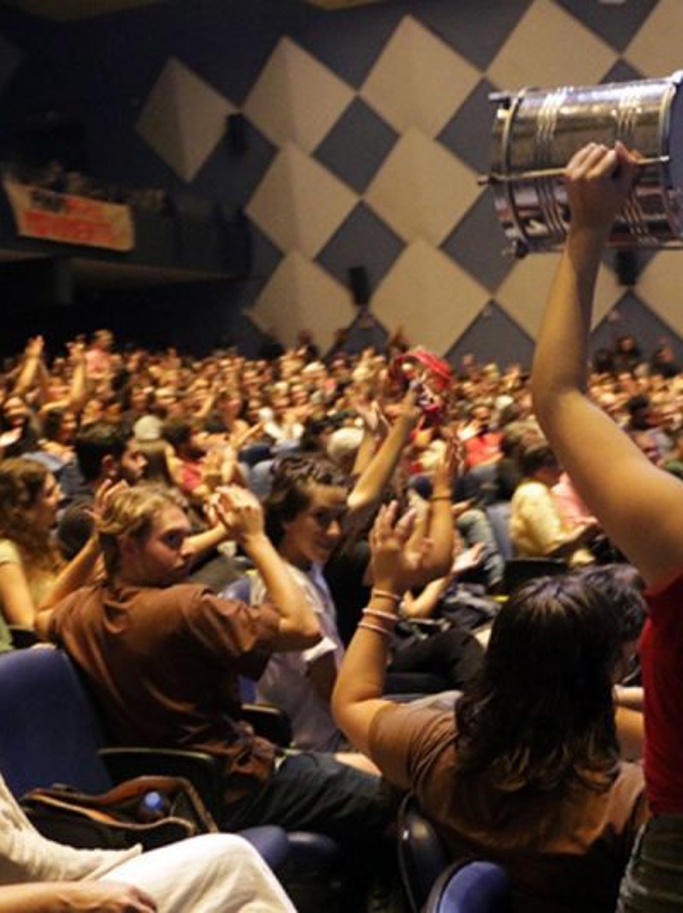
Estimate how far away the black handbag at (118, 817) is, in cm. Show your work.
Edges: (33, 825), (205, 805)
Real span ~ 30.1 cm
Span in pixels = sqrt((205 - 33)**2 + (825 - 805)**2) = 173 px
Focal length ~ 1520 px
Depth = focal length * real span / span in pixels = 1520 * 30.1 / 173 = 264.5 cm
